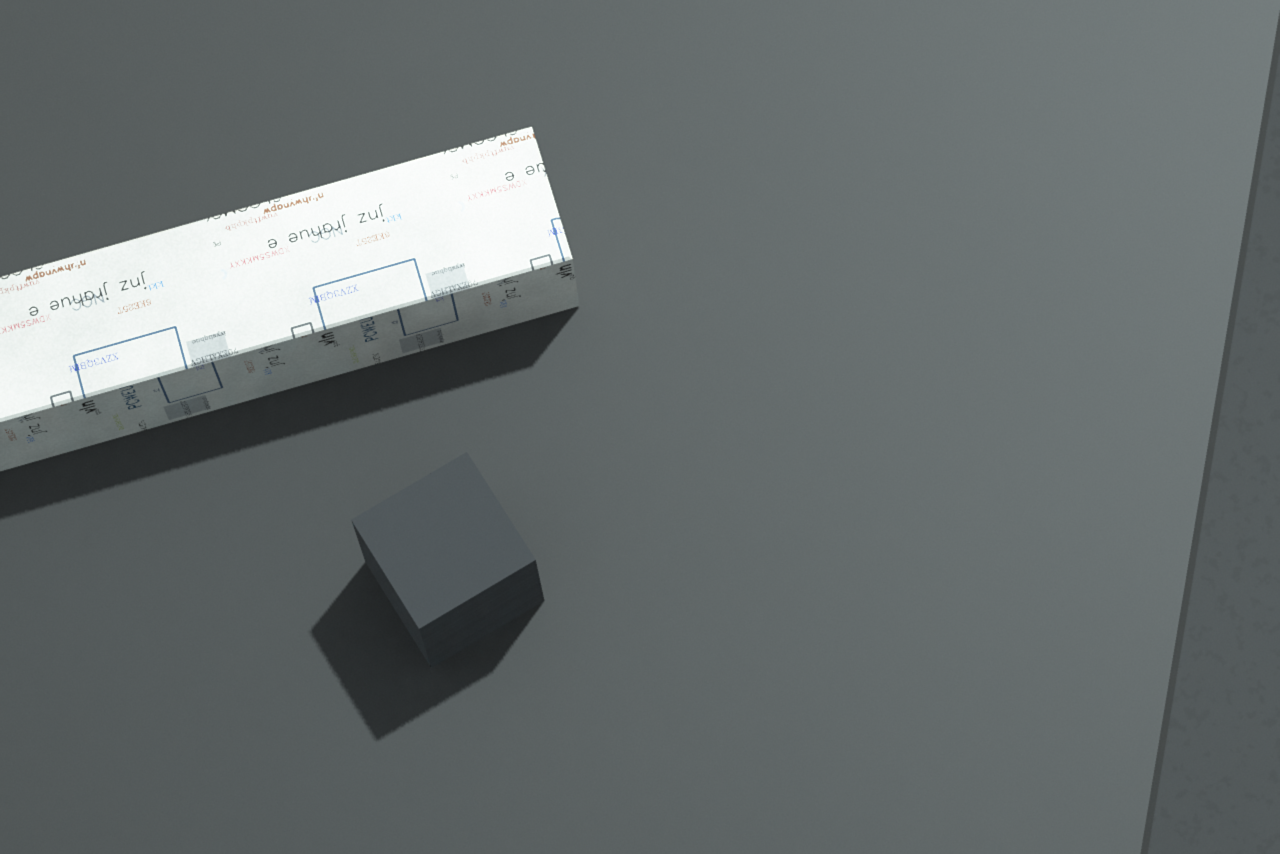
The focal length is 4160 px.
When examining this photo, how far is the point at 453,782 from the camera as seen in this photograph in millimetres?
1137

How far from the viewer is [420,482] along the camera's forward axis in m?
1.13

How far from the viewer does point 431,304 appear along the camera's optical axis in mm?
1151

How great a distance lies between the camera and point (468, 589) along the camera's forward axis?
44.00 inches

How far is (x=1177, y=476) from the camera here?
3.801 ft

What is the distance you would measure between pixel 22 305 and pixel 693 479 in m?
0.19

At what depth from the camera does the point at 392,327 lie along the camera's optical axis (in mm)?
1158

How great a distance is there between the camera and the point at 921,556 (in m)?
1.15

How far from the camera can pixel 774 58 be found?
1208mm

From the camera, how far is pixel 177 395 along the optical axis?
1159 millimetres

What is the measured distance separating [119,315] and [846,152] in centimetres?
21.4

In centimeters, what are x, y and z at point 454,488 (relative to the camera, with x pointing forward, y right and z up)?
(112.8, -5.0, -1.7)

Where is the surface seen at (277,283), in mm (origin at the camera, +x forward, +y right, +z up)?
(1151, -100, 40)

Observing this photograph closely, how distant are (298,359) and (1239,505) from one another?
84.8 centimetres

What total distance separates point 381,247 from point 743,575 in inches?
5.34

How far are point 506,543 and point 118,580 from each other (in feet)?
0.39

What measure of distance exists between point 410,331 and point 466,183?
4.5 centimetres

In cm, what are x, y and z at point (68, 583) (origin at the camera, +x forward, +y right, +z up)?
(116.2, -16.0, -4.4)
